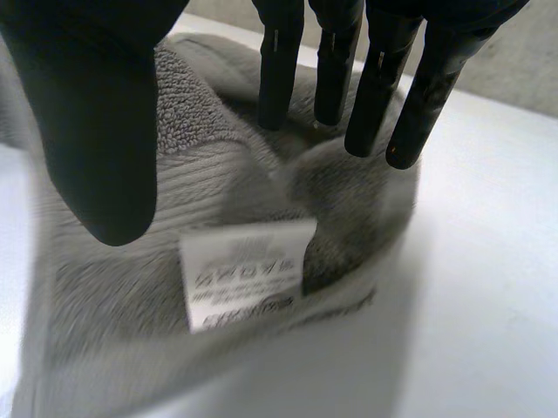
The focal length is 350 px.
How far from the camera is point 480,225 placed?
0.351m

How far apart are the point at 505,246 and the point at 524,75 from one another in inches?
14.93

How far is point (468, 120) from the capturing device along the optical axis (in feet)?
1.703

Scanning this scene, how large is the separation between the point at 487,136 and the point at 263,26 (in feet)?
1.734

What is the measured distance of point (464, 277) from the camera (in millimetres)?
302

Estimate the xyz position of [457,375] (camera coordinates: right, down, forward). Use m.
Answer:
(0.128, 0.120, 0.240)

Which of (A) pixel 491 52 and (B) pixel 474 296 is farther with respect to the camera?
(A) pixel 491 52

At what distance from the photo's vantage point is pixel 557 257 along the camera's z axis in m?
0.327

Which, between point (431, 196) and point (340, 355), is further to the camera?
point (431, 196)

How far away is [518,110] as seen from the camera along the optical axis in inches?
22.25

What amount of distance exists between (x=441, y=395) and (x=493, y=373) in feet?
0.153

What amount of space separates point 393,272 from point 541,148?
0.346 m

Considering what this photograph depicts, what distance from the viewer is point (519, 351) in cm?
25.6

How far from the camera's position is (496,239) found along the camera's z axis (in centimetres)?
33.9

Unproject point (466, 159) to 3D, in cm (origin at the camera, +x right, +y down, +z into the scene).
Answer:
(24.4, -5.9, 43.7)

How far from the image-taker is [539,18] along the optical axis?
51.7cm

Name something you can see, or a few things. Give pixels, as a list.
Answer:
- white label (248, 274)

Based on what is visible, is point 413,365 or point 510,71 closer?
point 413,365
